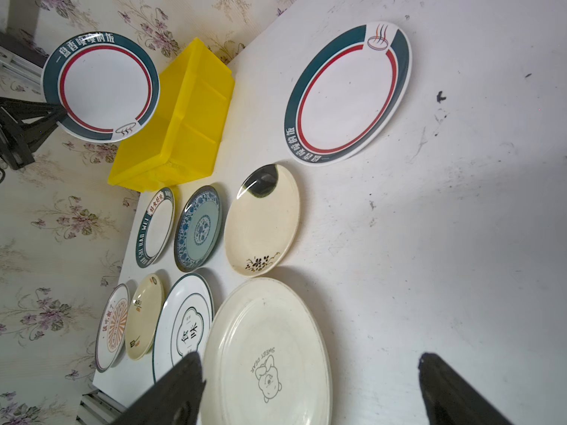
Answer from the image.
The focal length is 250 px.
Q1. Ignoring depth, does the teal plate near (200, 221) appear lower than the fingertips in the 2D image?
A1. Nope

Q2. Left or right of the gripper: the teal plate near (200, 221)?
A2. left

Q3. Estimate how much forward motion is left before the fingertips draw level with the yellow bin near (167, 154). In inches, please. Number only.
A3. 15

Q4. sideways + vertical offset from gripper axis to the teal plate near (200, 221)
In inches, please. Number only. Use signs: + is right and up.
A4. -8, -5

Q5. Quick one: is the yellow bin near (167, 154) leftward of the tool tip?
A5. Yep

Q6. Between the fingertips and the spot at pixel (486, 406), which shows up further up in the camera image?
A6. The fingertips

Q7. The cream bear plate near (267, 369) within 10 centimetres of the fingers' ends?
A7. Nope

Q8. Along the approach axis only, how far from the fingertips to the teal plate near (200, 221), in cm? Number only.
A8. 37

